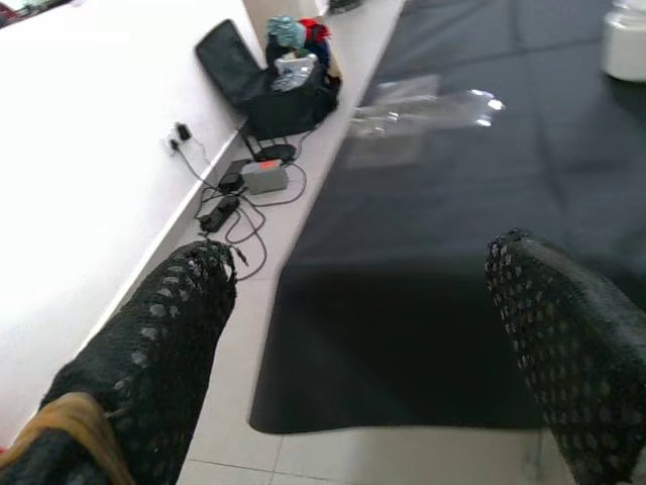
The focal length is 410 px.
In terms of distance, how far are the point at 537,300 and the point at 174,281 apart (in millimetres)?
68

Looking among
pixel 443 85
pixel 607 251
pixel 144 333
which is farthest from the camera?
pixel 443 85

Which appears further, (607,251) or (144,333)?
(607,251)

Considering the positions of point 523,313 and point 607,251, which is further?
point 607,251

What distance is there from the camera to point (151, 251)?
52.42 inches

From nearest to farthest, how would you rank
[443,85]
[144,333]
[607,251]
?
[144,333] → [607,251] → [443,85]

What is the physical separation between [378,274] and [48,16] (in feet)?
4.182

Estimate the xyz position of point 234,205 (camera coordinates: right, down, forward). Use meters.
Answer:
(-0.317, -0.119, 1.452)

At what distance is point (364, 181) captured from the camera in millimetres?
257

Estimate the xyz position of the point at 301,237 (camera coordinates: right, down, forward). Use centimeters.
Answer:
(-1.3, -0.1, 23.5)

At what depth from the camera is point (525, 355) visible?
81 mm

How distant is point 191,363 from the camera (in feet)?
0.230

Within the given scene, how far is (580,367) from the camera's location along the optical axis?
6.4 cm

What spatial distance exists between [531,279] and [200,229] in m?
1.442

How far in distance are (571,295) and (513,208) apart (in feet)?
0.473

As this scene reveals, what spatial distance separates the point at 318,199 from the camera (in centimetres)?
26.0

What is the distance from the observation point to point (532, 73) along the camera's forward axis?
29.6 centimetres

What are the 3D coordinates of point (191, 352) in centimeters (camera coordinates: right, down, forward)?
(-2.3, 2.0, 7.0)

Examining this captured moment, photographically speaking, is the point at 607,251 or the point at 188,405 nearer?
the point at 188,405

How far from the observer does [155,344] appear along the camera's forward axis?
6.3 centimetres

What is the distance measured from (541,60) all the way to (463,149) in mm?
124

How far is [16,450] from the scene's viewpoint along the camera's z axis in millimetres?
53

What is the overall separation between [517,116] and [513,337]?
218 millimetres
